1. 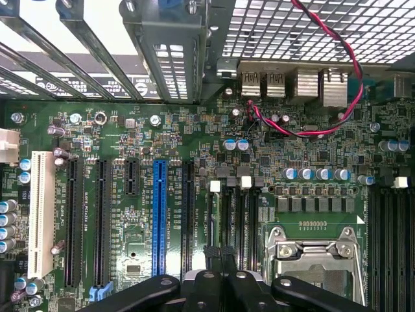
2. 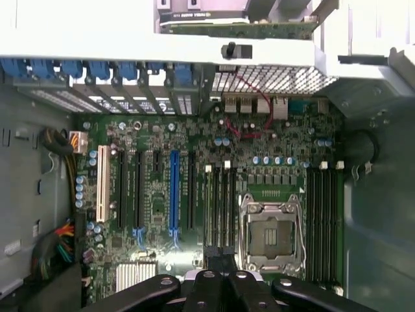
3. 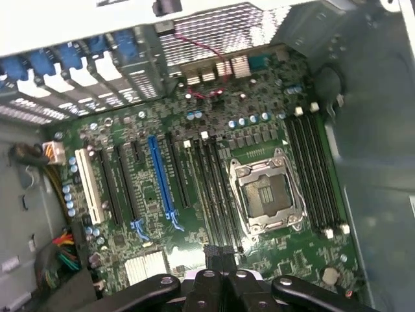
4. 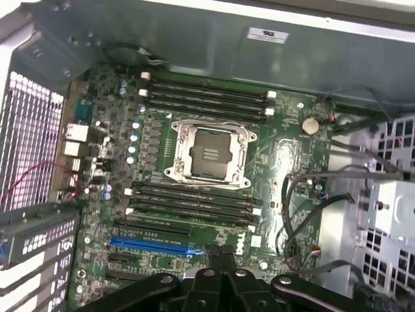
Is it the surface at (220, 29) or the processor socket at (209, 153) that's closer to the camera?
the surface at (220, 29)
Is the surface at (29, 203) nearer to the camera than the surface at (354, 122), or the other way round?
the surface at (29, 203)
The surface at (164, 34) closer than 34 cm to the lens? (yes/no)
yes
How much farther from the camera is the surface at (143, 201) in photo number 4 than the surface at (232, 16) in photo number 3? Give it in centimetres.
9.5 cm
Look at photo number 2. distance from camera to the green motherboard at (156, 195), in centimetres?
about 30.3 cm
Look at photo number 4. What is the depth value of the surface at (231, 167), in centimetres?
about 30.2 cm
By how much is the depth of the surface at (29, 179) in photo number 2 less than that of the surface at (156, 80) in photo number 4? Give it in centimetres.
7.6 cm
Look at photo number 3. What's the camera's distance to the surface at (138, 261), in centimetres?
about 29.3 cm
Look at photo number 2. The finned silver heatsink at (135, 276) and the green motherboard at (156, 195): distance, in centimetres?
about 9.5 cm
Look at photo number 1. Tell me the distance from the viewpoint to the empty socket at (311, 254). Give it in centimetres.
about 18.8 cm
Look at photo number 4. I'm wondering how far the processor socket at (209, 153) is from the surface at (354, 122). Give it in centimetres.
about 19.4 cm
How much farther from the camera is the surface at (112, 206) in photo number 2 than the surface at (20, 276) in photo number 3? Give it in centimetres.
7.6 cm
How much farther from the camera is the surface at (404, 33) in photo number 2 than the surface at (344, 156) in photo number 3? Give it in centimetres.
5.2 cm
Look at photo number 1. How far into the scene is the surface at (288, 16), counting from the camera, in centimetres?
about 11.2 cm
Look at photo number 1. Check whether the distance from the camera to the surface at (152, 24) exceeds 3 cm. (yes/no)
yes
